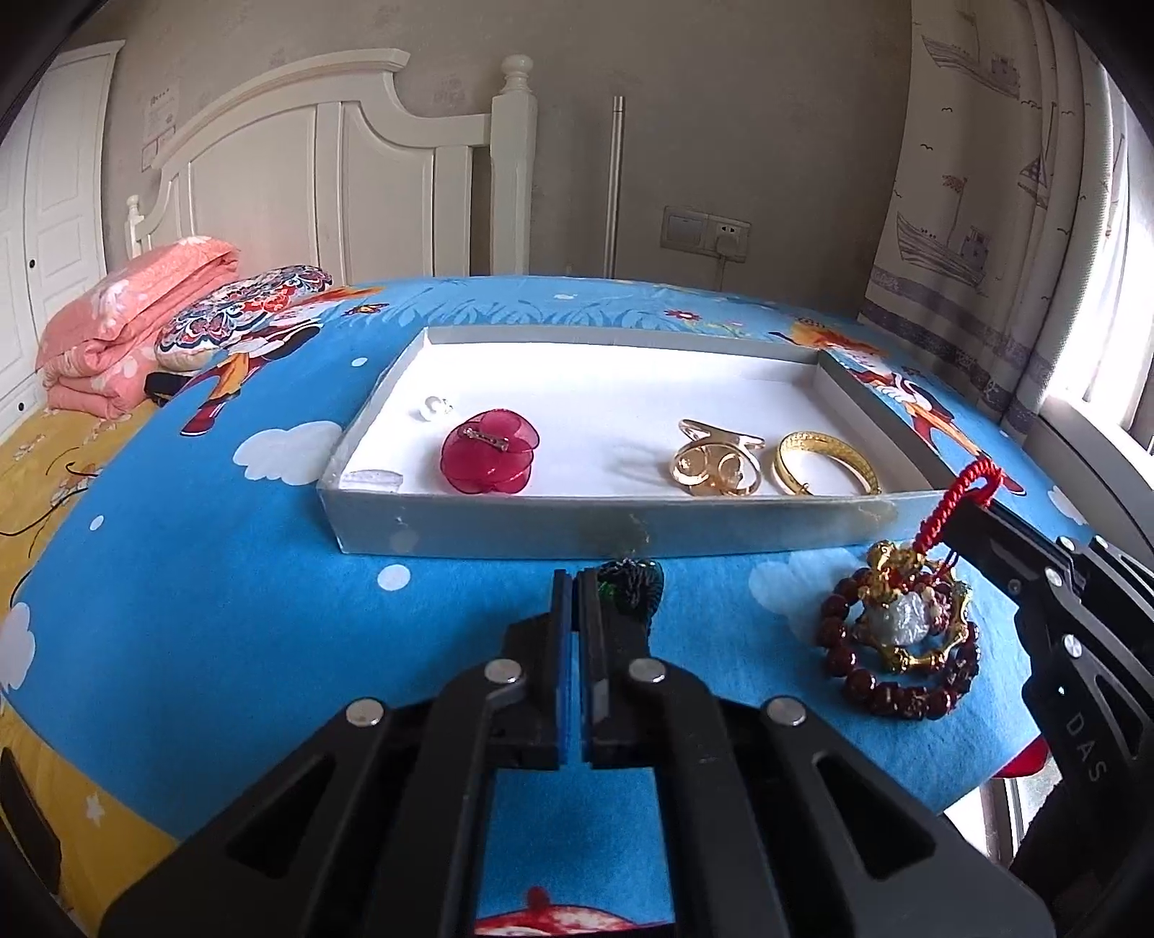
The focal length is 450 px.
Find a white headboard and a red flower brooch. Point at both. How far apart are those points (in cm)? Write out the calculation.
White headboard: pixel (310, 164), depth ≈ 70.9 cm
Red flower brooch: pixel (487, 454), depth ≈ 17.8 cm
Difference across the image ≈ 92.3 cm
Depth difference = 70.9 − 17.8 = 53.1 cm
Straight-line distance = √(difference across the image² + depth difference²) = √(92.3² + 53.1²) = 106.5 cm
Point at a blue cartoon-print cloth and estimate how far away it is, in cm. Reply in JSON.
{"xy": [226, 630], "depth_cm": 12.0}
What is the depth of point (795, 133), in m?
0.603
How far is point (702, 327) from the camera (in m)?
0.415
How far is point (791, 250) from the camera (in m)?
0.751
